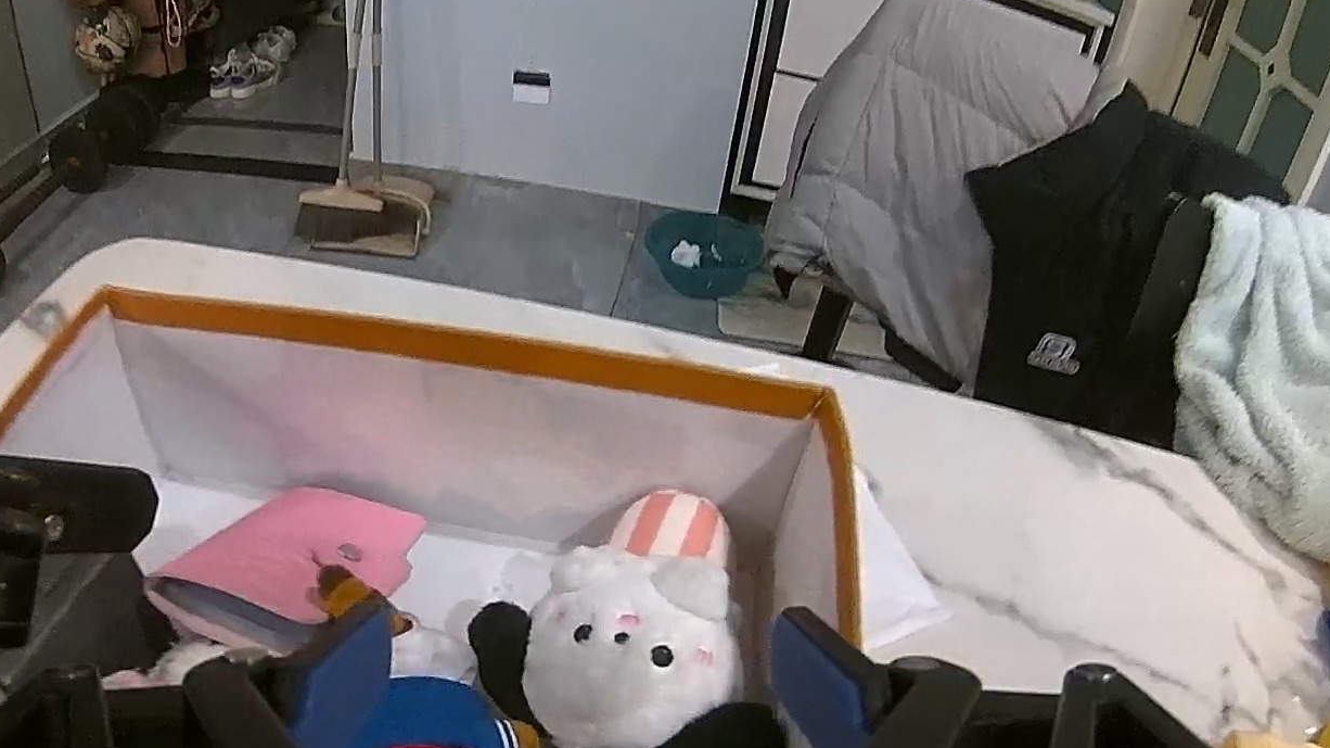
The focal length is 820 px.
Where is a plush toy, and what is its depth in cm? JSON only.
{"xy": [625, 661], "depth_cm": 25.1}
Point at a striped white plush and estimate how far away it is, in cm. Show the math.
Location: (666, 524)
Edge pixels: (622, 517), (729, 533)
Apparent span = sqrt((729 - 622)^2 + (533 - 517)^2) = 108 px
True span: about 4.1 cm
Depth = focal length * true span / apparent span = 820 * 4.1 / 108 = 31.1 cm
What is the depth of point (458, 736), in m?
0.24
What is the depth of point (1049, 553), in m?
0.38
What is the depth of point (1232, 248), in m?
0.44
